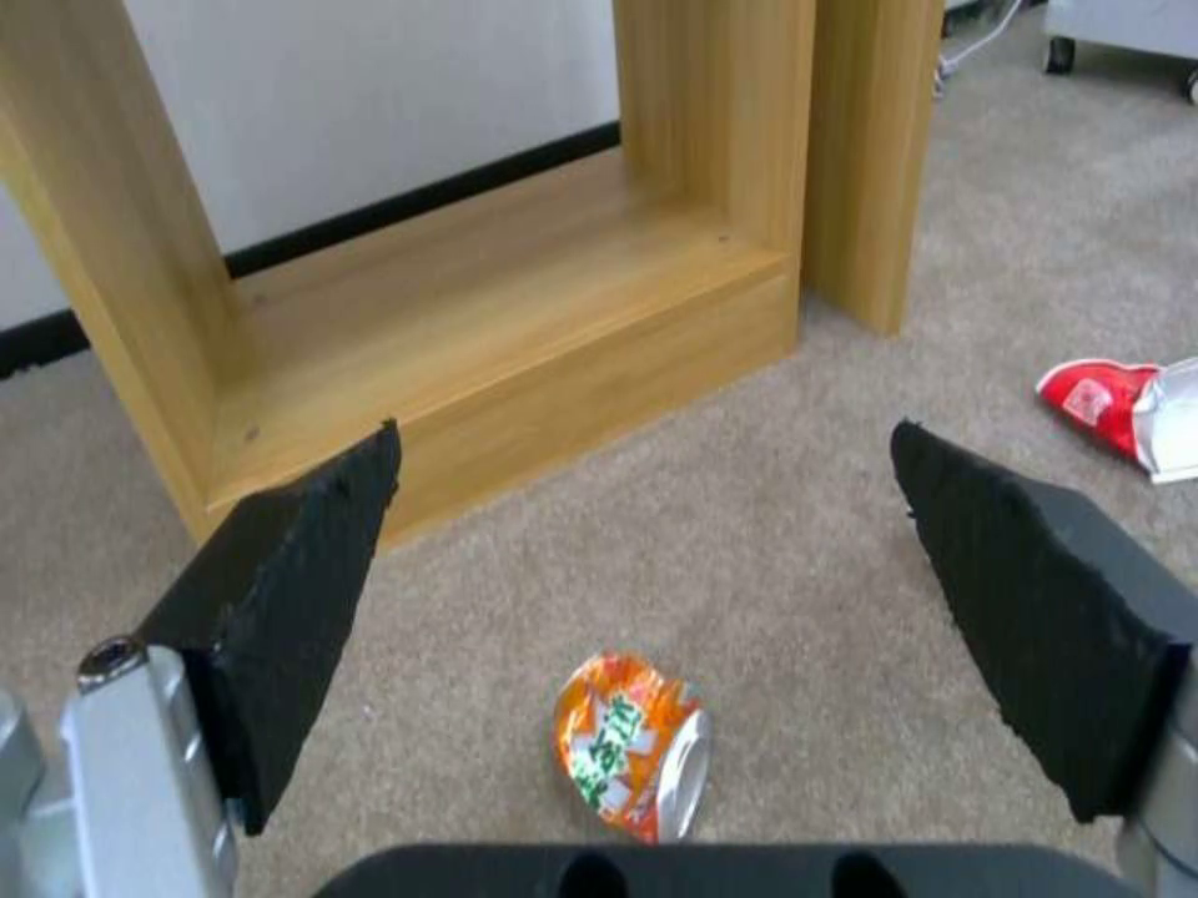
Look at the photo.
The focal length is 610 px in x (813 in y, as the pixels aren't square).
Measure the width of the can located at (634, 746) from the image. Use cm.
Maybe 9.6 cm.
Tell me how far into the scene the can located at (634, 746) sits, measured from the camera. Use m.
Close to 0.362 m.
